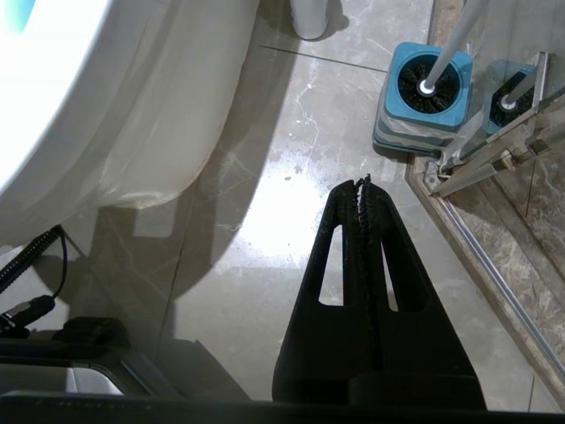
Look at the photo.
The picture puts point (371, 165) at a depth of 24.7 in.
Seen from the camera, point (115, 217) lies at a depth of 26.2 in.
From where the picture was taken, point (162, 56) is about 15.0 in away.
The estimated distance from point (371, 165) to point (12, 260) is 24.2 in.
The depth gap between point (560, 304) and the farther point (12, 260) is 5.1 in.
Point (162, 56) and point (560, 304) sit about 24.9 in from each other.
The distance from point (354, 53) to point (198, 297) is 19.3 in.
